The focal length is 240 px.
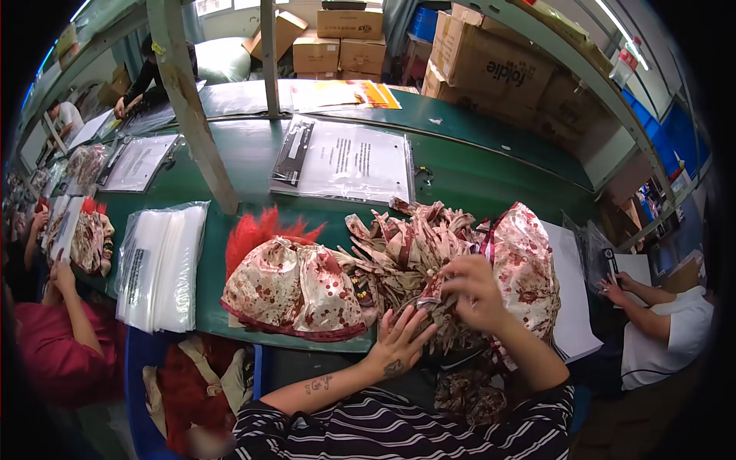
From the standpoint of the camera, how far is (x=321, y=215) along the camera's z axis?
1.974 feet

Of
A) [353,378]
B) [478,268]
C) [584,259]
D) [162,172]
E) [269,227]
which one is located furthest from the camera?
[584,259]

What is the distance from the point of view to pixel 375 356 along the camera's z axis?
409 mm

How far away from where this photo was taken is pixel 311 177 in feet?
2.08

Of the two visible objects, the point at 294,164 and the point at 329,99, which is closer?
the point at 294,164

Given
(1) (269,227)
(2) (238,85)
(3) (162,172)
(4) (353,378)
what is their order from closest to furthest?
1. (4) (353,378)
2. (1) (269,227)
3. (3) (162,172)
4. (2) (238,85)

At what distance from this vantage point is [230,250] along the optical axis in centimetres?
42.7

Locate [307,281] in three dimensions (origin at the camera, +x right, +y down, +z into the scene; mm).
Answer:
(-101, 86, 430)

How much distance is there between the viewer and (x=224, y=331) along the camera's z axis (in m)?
0.43

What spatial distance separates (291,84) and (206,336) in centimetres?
106.8

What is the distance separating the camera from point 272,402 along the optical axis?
345mm

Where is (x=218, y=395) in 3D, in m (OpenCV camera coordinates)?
(-0.434, 0.482, 0.491)

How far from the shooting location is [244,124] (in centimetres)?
77.7

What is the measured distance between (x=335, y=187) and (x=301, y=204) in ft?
0.34

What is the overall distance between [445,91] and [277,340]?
1.25 m

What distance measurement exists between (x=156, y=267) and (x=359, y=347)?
20.96 inches

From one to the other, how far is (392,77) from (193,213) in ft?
7.96

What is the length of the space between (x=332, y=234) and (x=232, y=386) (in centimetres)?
52.6

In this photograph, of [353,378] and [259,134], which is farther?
[259,134]

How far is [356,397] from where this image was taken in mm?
428

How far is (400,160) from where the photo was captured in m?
0.72

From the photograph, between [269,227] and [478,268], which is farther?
[269,227]

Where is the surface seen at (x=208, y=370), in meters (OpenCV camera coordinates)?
(-0.503, 0.444, 0.558)
